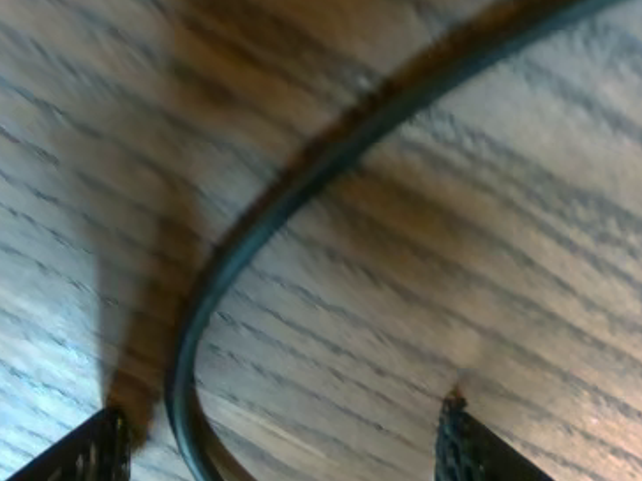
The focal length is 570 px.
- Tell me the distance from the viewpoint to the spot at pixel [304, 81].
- It's about 7 centimetres away.
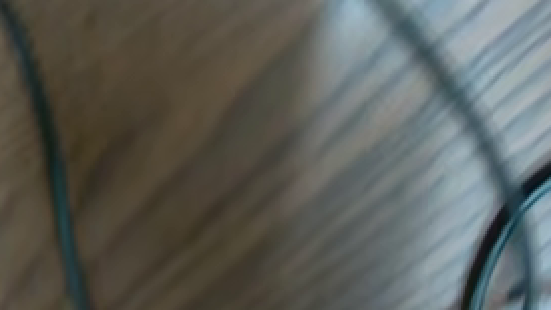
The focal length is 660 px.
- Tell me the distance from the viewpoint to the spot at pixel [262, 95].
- It's about 19 centimetres away.
